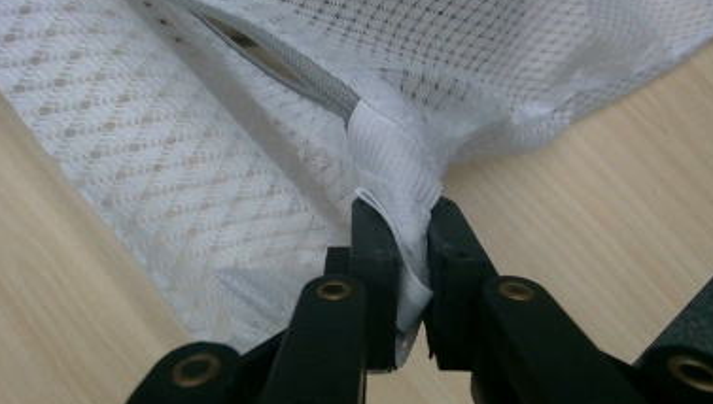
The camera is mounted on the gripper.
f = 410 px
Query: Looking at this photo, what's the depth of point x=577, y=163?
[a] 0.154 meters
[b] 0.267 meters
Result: [b] 0.267 meters
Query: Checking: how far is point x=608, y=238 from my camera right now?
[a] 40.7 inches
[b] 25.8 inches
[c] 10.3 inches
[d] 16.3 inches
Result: [c] 10.3 inches
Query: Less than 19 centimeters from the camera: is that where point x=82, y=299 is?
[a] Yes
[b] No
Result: [b] No
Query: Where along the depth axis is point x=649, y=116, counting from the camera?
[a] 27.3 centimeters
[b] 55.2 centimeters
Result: [a] 27.3 centimeters
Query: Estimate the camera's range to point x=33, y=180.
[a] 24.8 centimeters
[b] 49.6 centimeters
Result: [a] 24.8 centimeters
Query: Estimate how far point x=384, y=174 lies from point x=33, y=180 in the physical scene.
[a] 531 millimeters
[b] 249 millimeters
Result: [b] 249 millimeters
